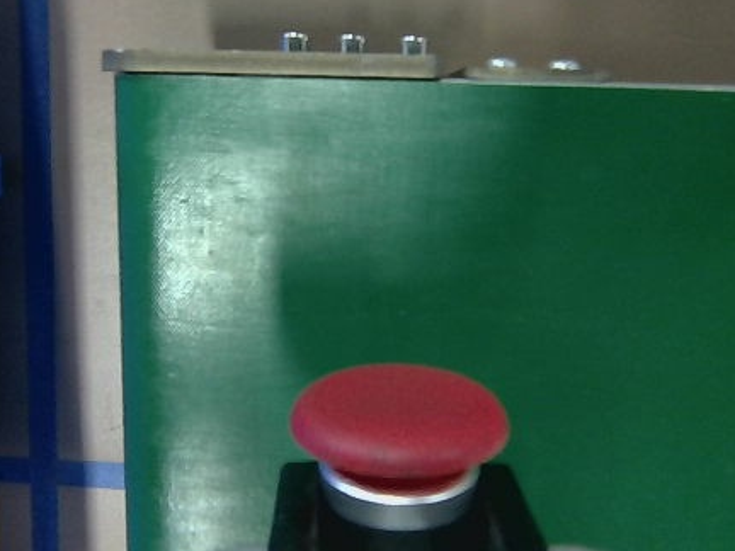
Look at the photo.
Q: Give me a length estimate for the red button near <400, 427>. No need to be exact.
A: Approximately 4 cm
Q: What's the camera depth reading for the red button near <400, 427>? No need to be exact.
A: Approximately 13 cm
